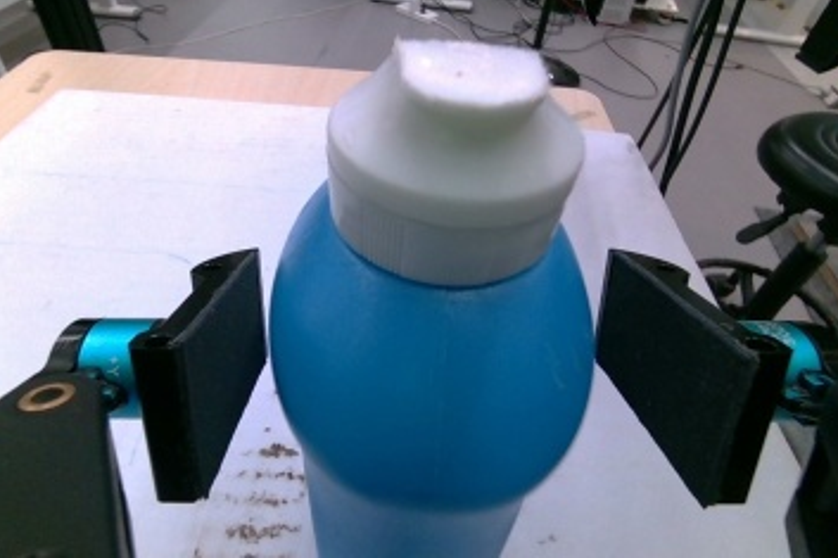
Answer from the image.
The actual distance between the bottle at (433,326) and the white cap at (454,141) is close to 2.4 centimetres.
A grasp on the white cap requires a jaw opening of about 2.9 centimetres.
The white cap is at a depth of 5.3 centimetres.
